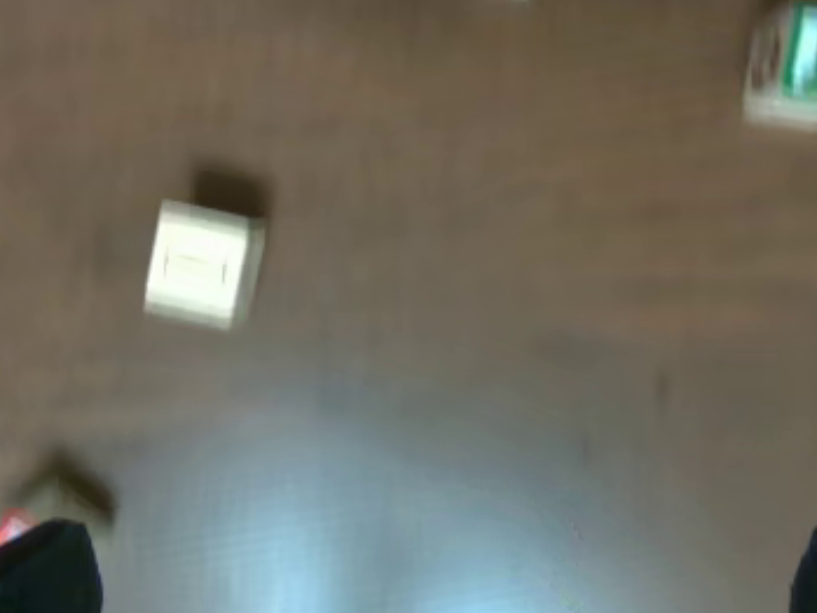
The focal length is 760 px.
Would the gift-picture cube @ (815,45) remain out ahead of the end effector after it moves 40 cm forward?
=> Nope.
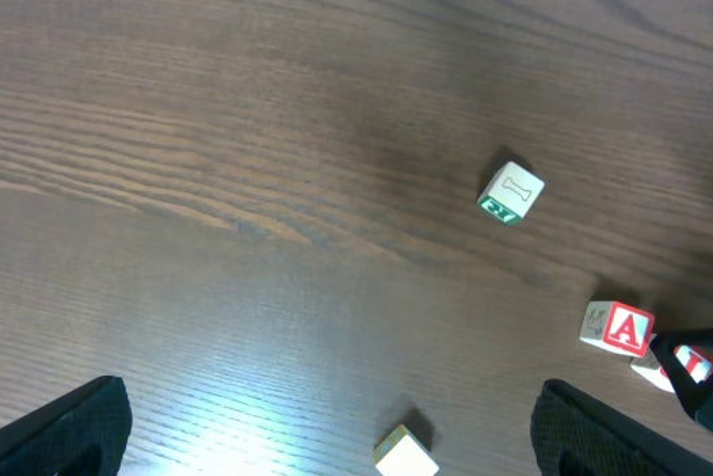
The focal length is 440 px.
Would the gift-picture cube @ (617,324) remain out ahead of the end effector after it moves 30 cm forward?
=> Nope.
